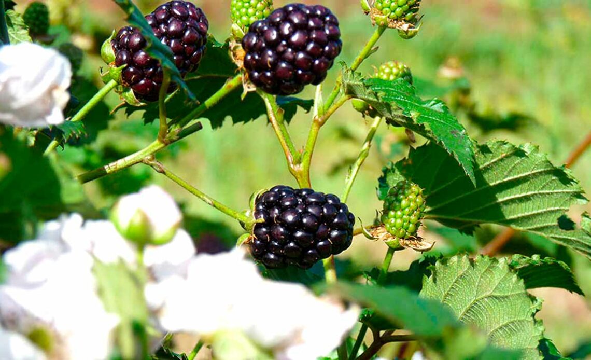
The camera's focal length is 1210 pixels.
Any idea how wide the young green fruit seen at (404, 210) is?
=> 0.4 inches.
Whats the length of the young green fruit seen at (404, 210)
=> 0.6 inches.
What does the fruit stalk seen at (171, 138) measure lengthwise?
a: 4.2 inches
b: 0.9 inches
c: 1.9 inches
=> c
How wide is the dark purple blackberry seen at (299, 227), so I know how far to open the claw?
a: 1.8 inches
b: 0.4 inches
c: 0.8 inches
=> c
